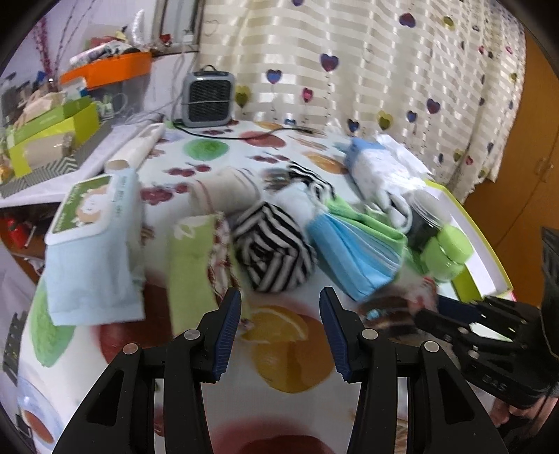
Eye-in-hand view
If the fingers spread to 2 cm, is the black-and-white striped cloth near (278,259) too wide for them?
[A] Yes
[B] No
[A]
To place the green towel near (338,207) at the small grey heater, would a person move it down or up in the picture?
[A] down
[B] up
[B]
Suppose the green towel near (338,207) doesn't move. Would the small grey heater have to travel farther from the camera or closer to the camera to reach it?
[A] closer
[B] farther
[A]
To place the green towel near (338,207) at the small grey heater, which direction across the image would it travel, left or right?
[A] right
[B] left
[B]
With the camera as the reference point, is the black-and-white striped cloth near (278,259) closer or farther than the small grey heater?
[A] closer
[B] farther
[A]
quick one: in the image, would the small grey heater go down or up to get to the black-and-white striped cloth near (278,259)?
[A] up
[B] down
[B]
